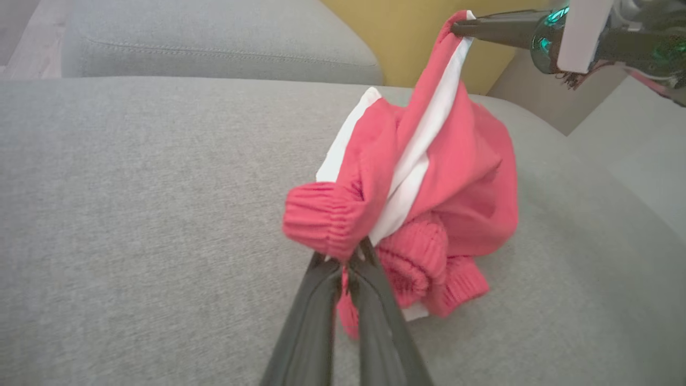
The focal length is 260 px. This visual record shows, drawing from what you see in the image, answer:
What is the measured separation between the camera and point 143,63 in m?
0.354

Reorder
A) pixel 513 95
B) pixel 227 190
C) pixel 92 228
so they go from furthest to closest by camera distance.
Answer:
pixel 513 95 → pixel 227 190 → pixel 92 228

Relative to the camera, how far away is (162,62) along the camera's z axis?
364mm

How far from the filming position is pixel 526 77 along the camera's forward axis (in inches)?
26.08

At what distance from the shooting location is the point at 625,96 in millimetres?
682

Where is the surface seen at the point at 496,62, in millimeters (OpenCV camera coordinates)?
(381, -353, 636)

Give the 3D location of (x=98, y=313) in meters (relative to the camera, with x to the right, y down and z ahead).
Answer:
(-0.109, 0.049, 0.112)

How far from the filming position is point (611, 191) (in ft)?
1.333

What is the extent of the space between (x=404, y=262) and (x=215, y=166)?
5.79 inches

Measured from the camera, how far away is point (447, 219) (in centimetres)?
14.0

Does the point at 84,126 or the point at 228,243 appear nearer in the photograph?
the point at 228,243

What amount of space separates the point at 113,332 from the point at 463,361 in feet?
0.598

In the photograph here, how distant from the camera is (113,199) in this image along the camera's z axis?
0.488ft

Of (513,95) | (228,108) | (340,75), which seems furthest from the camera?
(513,95)

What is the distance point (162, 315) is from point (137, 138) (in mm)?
135

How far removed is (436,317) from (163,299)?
15.3 centimetres

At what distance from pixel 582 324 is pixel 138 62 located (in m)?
0.584

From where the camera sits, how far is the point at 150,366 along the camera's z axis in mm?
107

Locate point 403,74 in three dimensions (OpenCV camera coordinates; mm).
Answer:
(141, -303, 603)

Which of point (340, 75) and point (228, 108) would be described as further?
point (340, 75)

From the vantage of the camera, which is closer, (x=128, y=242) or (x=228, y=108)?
(x=128, y=242)

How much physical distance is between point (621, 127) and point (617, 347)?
81.9 cm

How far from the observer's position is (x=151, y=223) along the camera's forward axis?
14.6cm
